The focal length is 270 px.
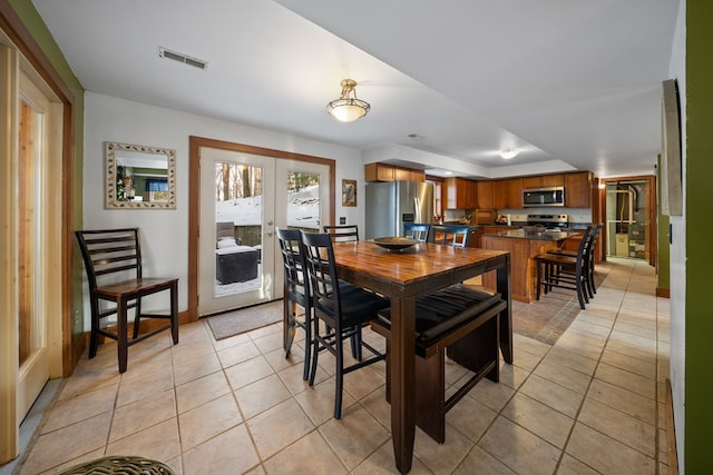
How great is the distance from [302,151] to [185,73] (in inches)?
67.7

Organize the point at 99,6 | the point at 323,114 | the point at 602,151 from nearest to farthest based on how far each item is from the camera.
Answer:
the point at 99,6 < the point at 323,114 < the point at 602,151

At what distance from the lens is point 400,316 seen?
1.17m

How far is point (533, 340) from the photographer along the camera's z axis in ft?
7.75

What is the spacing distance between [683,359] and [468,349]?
1.07 metres

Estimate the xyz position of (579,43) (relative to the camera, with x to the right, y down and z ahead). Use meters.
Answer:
(1.20, -1.04, 1.47)

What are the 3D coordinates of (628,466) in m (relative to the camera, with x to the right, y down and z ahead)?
(1.18, 0.99, 1.19)

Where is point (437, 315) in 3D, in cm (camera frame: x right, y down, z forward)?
(43, 41, 146)

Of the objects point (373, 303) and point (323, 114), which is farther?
point (323, 114)

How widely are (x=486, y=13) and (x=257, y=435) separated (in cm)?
231

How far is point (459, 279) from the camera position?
150cm

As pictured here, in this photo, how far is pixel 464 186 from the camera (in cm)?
624

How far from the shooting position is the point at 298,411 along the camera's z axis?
61.6 inches

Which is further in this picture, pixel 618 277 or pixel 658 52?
pixel 618 277

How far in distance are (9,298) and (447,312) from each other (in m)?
2.10

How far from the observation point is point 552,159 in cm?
523

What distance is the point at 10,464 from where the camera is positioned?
4.04 ft

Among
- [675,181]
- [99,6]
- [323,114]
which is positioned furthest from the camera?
[323,114]

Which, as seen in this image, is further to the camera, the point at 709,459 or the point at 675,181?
the point at 675,181

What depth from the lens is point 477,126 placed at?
3301 millimetres

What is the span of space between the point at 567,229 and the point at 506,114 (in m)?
4.00

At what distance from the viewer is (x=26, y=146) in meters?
1.68

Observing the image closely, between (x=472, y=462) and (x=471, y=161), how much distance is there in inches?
207
